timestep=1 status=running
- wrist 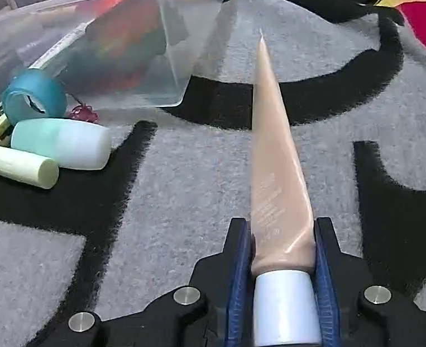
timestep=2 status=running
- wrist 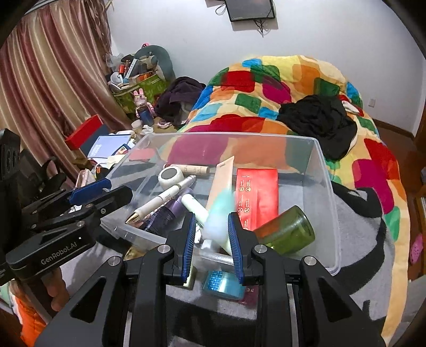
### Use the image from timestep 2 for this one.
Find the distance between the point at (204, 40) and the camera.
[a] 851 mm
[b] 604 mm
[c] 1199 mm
[c] 1199 mm

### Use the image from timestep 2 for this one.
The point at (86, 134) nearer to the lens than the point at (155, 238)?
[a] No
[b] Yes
[a] No

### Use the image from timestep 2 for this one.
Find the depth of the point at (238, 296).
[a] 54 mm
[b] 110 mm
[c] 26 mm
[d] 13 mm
[b] 110 mm

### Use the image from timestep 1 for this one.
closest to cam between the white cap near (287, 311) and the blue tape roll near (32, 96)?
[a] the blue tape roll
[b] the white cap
[b] the white cap

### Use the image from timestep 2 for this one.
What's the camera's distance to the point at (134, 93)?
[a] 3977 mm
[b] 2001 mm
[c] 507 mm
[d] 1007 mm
[d] 1007 mm

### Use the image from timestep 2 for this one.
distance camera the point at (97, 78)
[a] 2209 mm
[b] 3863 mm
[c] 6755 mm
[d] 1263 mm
[d] 1263 mm

